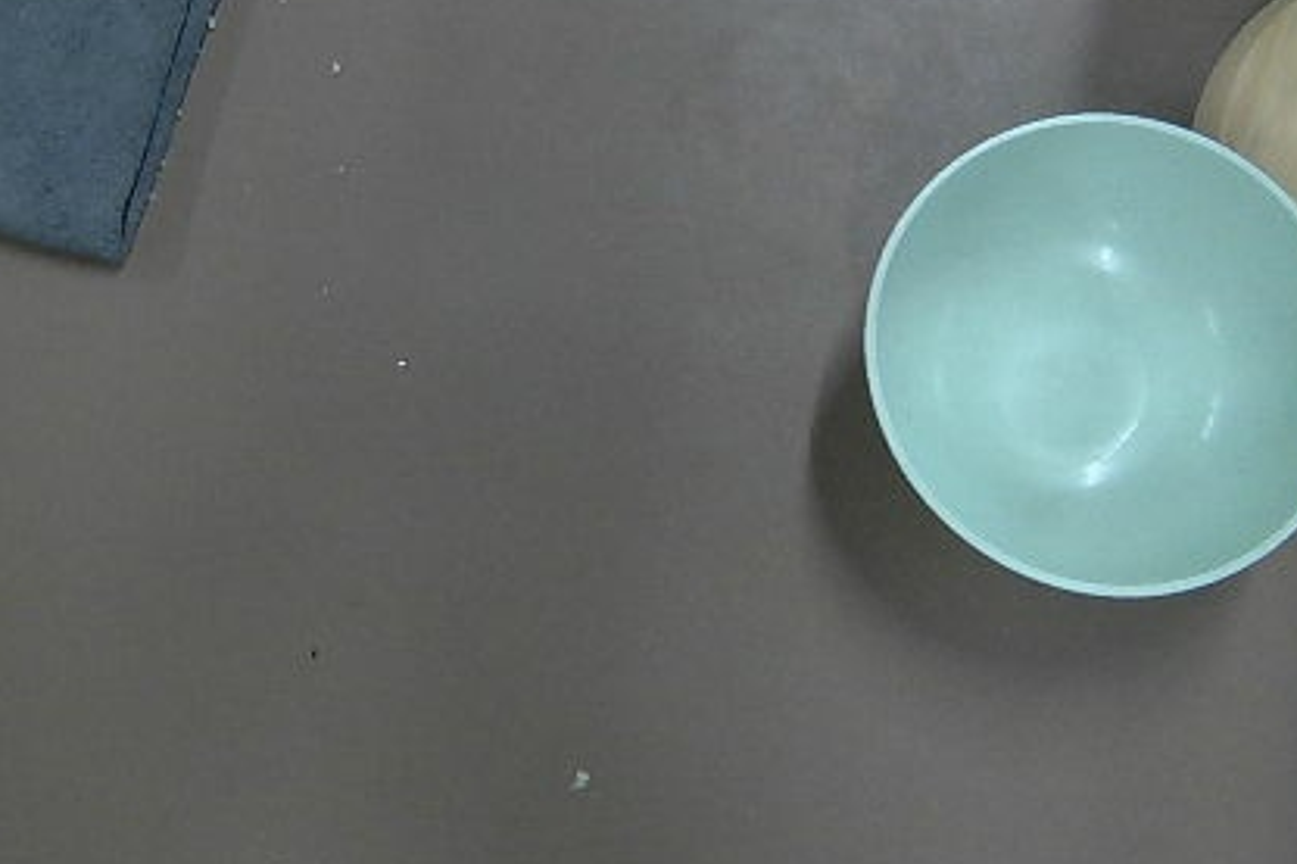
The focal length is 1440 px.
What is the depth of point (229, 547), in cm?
44.5
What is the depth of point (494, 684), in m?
0.434
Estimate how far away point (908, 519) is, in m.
0.440
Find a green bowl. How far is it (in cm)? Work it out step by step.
Location: (1114, 329)
Endpoints: (1113, 116), (1113, 594)
Apparent span = 594 − 116 = 478 px
Physical span ≈ 13.2 cm
Distance from the camera = focal length × physical span / apparent span = 1440 × 13.2 / 478 = 39.8 cm
